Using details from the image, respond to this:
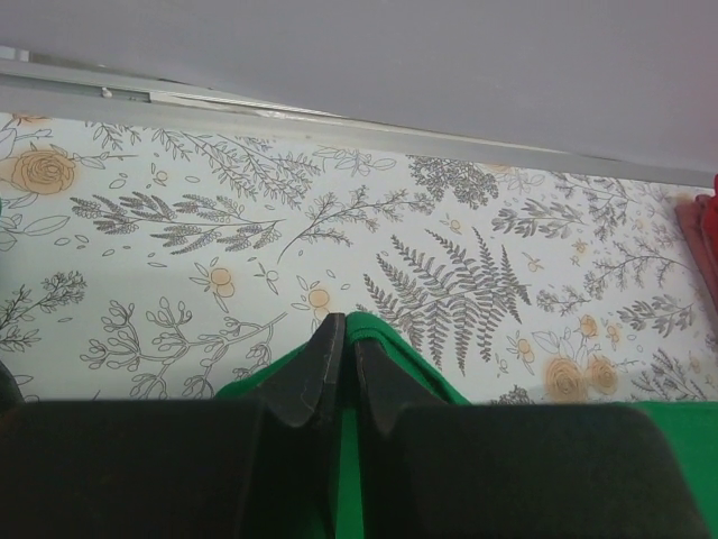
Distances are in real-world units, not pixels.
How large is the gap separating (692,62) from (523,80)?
0.138 meters

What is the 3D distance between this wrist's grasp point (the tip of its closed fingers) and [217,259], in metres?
0.124

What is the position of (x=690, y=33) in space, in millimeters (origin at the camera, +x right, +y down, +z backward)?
(242, -171, -310)

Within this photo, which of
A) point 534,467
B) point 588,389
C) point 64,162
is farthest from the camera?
point 588,389

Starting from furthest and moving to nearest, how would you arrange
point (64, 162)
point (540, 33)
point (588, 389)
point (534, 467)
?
point (588, 389) > point (540, 33) > point (64, 162) > point (534, 467)

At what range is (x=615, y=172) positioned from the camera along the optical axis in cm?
43.9

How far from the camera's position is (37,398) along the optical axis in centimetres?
19.3

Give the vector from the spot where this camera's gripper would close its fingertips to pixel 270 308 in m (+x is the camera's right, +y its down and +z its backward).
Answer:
(-0.043, 0.002, -0.099)

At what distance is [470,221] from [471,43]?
0.122 m

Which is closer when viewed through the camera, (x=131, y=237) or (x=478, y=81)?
(x=131, y=237)

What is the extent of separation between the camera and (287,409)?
7.3cm

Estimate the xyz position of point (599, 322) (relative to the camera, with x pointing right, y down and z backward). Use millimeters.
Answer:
(200, 40, -351)

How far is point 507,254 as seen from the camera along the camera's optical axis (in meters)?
0.335

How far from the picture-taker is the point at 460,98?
342 mm

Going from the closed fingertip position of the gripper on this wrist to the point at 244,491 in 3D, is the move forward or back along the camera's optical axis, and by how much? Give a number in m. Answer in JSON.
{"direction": "back", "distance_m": 0.111}

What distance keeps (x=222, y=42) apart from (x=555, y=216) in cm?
28.9

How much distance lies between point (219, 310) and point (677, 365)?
37.9 centimetres

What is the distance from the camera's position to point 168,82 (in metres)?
0.284

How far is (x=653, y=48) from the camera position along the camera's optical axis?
31.9 cm

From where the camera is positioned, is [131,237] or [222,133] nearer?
[131,237]

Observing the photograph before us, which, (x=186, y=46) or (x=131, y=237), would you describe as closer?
(x=131, y=237)

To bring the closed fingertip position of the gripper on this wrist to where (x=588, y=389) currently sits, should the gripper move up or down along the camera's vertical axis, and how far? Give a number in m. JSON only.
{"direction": "down", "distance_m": 0.067}

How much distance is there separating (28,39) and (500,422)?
0.320m

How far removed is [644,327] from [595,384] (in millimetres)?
89

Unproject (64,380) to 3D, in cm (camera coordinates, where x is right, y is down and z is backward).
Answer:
(-13.1, 4.9, -19.9)

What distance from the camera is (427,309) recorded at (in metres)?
0.290

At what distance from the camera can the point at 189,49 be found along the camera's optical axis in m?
0.266
